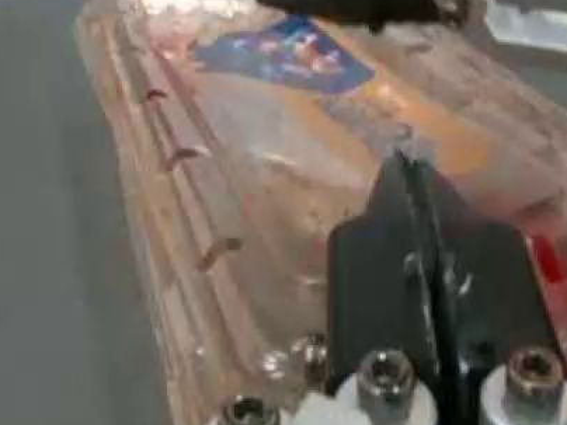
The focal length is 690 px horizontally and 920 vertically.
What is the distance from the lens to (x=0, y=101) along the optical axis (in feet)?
0.916

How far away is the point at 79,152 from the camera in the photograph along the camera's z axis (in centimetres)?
24.5

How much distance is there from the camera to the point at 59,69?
1.000ft

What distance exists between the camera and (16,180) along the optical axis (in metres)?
0.230

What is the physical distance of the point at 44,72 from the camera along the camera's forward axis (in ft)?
0.991

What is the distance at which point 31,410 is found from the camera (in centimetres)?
15.2

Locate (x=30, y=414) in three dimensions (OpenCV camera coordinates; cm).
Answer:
(-5.4, 3.2, 15.1)

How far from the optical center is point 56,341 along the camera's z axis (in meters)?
0.169

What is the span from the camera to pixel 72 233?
0.205 meters

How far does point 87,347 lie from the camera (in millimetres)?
167
